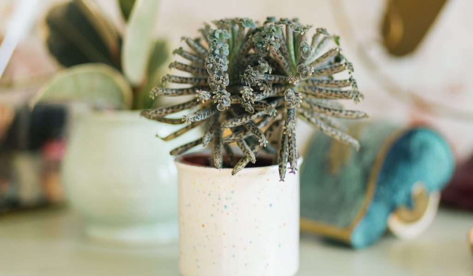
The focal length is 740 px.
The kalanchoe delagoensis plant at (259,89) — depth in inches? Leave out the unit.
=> 24.1
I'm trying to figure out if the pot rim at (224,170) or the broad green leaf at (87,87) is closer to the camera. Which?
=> pot rim
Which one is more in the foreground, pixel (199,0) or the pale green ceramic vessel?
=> pale green ceramic vessel
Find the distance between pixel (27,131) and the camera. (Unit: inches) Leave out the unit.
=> 35.8
